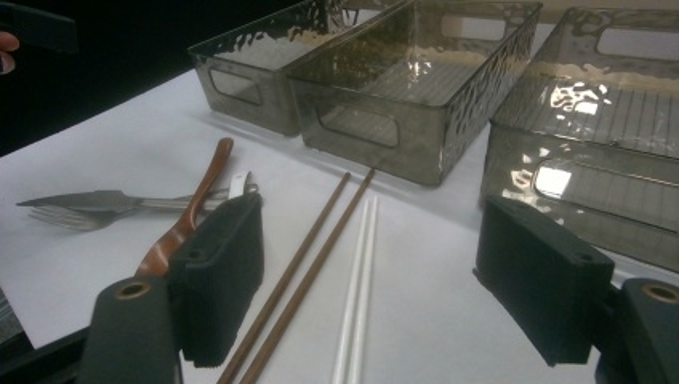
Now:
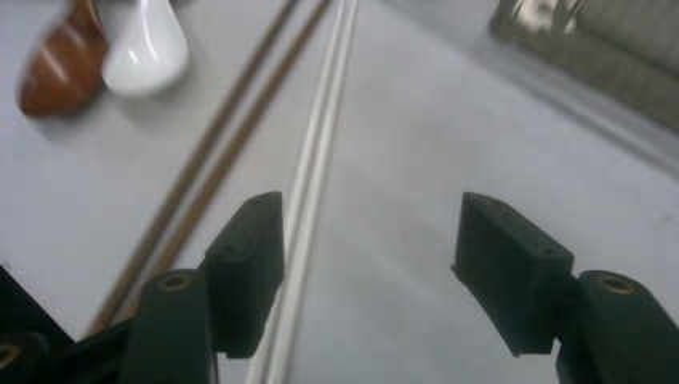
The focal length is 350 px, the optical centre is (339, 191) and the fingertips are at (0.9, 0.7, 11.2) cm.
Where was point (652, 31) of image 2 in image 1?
[623, 202]
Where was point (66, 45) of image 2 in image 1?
[172, 242]
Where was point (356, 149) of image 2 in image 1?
[390, 301]
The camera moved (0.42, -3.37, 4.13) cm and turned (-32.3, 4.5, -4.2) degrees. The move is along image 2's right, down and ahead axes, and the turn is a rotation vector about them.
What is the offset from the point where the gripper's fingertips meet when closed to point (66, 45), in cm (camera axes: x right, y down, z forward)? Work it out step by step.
Match in image 1: (172, 242)
Lens distortion: small
With the camera's turn undone = (172, 242) rotated by (32.3, -4.5, 4.2) degrees = (122, 16)
Shift in x = 122 - 66 = 56 px
Pixels from centre = 122 - 339 = -217 px
Depth = (focal length × move right - pixels from centre × move ahead) / shift = (350 × 0.42 - (-217) × 4.13) / 56 = (147 - (-896.21)) / 56 = 1043.21 / 56 = 18.6 cm
Right of the camera ≈ -14.7 cm
Down from the camera ≈ -7.9 cm
From the fingertips = (right, down, depth) - fingertips = (-14.7, -7.9, 18.6) - (0.9, 0.7, 11.2) = (-15.6, -8.6, 7.4) cm
Between the fingers? no
